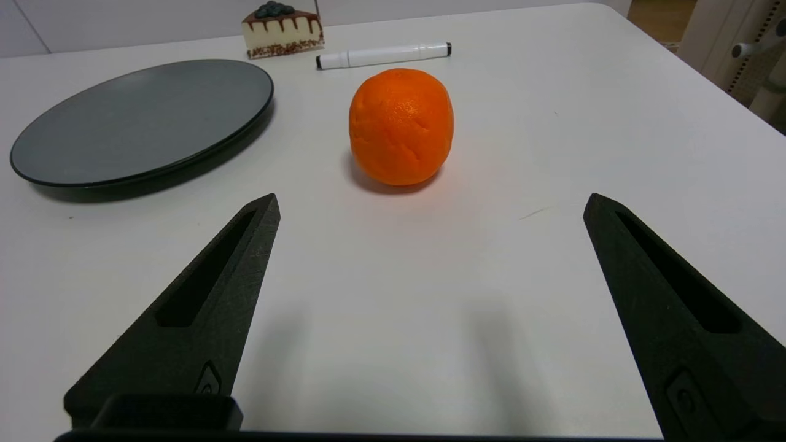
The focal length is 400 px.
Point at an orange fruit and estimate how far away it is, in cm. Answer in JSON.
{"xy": [402, 125], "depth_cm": 25.3}
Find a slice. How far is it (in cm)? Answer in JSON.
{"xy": [282, 31], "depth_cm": 48.3}
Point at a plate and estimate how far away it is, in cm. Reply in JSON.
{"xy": [142, 120], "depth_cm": 39.1}
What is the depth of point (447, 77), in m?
0.426
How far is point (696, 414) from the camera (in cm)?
7.5
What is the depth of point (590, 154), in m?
0.310
